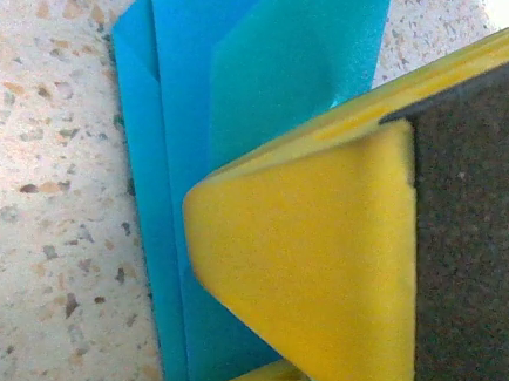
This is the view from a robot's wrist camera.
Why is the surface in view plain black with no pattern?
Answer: It isn't; it's pale with speckles.
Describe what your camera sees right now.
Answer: A yellow part with a dark, rough-looking pad fills the right side of the view, close to the camera. Behind it is a flat, folded-looking item in blue and teal, lying on a pale surface speckled with brown and grey flecks.
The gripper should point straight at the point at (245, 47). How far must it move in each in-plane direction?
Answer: left 1.7 cm; up 5.9 cm
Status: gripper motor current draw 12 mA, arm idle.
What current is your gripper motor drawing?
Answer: My gripper motor is drawing 12 mA.
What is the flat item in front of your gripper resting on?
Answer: A speckled, stone-like surface.
